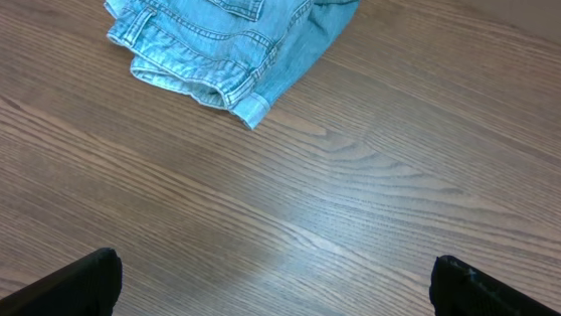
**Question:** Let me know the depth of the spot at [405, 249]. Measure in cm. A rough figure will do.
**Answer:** around 39 centimeters

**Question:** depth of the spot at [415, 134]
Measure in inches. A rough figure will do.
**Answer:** around 16 inches

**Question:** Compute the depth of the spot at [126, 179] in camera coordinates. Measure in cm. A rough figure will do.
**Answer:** around 37 centimeters

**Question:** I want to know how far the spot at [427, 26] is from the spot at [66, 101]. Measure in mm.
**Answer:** around 476 millimeters

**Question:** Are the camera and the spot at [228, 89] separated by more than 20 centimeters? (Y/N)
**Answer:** Y

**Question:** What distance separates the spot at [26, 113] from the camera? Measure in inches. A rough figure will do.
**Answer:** around 15 inches

